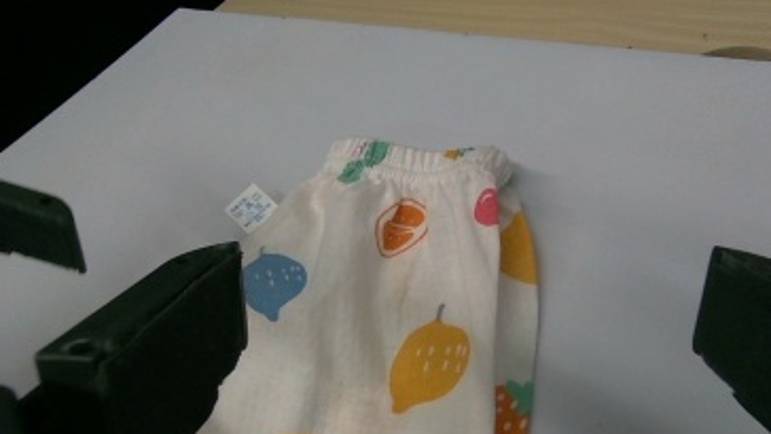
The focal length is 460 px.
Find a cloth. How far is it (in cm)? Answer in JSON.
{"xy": [378, 386], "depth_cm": 16.8}
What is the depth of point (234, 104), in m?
0.347
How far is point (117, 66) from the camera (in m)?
0.485
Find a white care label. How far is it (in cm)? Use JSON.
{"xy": [250, 208], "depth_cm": 24.5}
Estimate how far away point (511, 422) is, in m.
0.146
